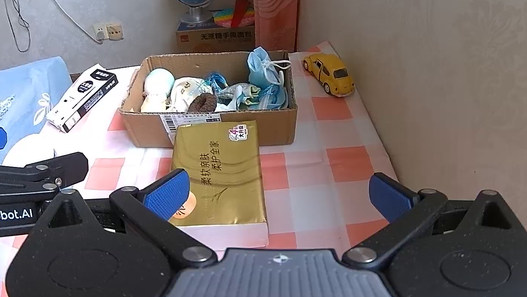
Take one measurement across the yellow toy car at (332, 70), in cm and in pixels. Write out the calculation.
Real span ≈ 5.1 cm
Edges: (320, 82), (342, 62)
Span in the image = √((342 − 320)² + (82 − 62)²) = 30 px
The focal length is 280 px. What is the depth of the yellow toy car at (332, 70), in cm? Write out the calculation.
Distance from the camera = focal length × real span / span in the image = 280 × 5.1 / 30 = 47.6 cm
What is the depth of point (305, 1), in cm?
81.4
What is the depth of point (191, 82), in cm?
38.6
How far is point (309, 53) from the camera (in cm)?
56.6
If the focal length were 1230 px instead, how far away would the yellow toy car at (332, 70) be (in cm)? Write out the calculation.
Distance from the camera = focal length × real span / span in the image = 1230 × 5.1 / 30 = 209.1 cm
